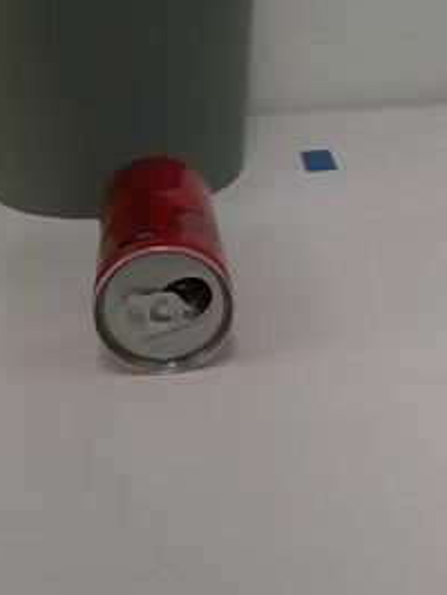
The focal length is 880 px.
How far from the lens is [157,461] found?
0.292 m

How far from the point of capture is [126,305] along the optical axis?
32.3cm

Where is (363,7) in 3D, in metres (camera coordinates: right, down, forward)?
(0.098, -0.204, 0.604)

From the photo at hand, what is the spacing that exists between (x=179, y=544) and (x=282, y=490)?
0.124ft

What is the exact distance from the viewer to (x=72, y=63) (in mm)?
430

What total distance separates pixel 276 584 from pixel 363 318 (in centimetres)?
14.9

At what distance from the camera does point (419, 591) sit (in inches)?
9.40

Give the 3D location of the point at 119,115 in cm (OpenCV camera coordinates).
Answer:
(-5.3, -9.4, 44.7)

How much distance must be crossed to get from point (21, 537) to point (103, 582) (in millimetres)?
32

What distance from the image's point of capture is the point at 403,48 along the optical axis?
621mm

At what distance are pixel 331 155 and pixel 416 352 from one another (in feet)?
0.766

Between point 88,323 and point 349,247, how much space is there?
13.6cm

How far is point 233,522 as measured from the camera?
26.6 cm

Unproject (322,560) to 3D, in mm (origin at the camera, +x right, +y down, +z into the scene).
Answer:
(28, 74, 251)

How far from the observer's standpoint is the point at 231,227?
1.505 ft

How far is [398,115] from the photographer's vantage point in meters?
0.619

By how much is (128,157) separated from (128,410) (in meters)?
0.182

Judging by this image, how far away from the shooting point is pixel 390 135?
0.579 meters
